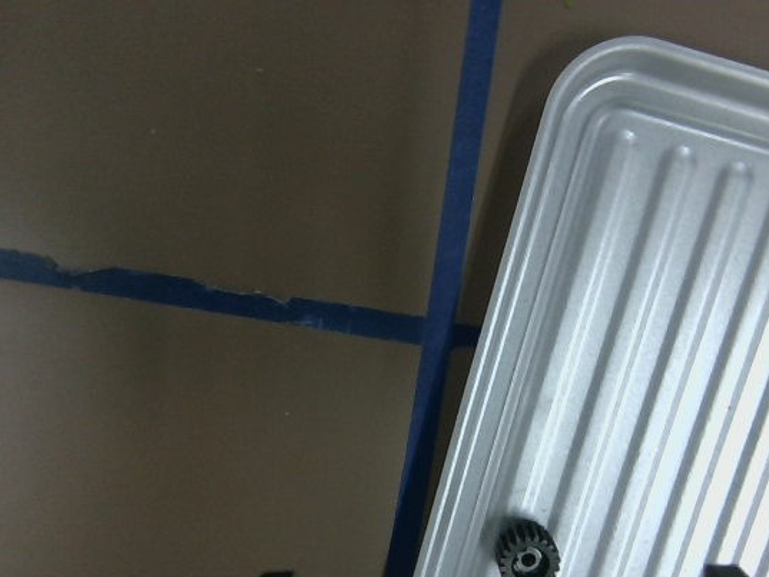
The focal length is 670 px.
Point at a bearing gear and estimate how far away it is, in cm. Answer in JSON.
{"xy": [524, 551], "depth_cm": 23.0}
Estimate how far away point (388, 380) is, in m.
0.233
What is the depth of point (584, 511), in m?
0.241
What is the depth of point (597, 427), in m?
0.237
